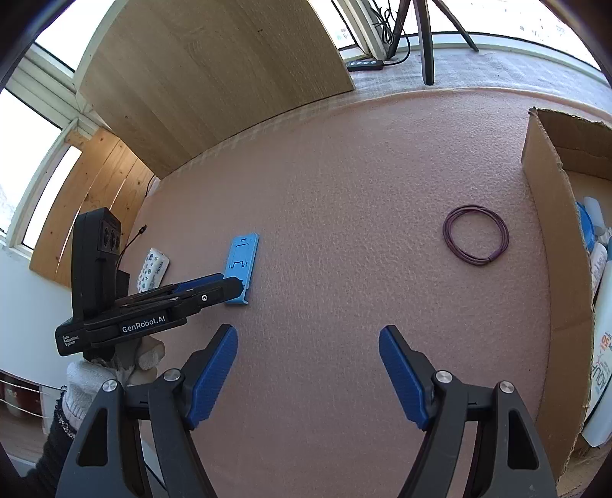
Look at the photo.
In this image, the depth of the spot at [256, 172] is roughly 296mm.
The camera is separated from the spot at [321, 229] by 211mm.
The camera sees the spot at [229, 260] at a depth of 249mm.
